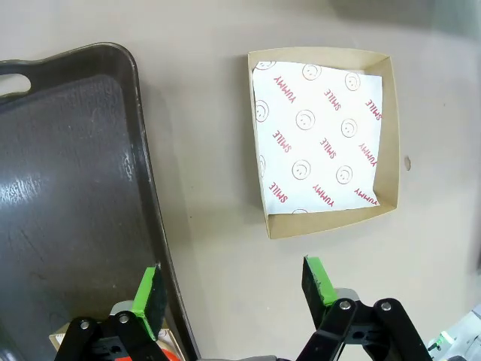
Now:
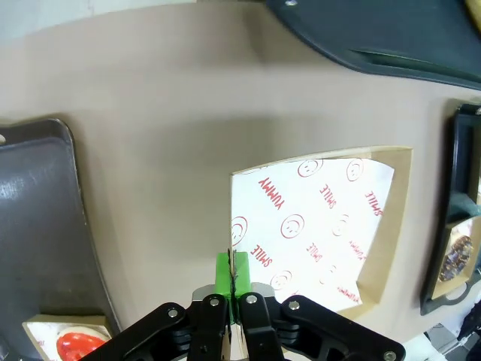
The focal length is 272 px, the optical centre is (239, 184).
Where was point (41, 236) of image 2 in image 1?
[77, 212]
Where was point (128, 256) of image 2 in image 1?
[199, 230]
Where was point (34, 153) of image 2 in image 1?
[72, 99]
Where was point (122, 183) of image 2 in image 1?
[196, 130]
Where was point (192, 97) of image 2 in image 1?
[280, 29]
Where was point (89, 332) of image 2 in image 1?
hidden
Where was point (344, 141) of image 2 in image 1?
[425, 89]
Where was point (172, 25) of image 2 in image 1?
out of view
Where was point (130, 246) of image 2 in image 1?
[203, 215]
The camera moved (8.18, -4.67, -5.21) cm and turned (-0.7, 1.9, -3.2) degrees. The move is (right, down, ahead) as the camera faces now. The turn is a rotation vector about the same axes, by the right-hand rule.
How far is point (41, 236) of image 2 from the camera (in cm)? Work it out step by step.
In image 1: (77, 212)
Lens distortion: too large to triangulate
Depth by eye ≈ 25.3 cm
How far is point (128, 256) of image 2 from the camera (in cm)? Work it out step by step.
In image 1: (199, 230)
Lens distortion: too large to triangulate
Depth by eye ≈ 28.2 cm
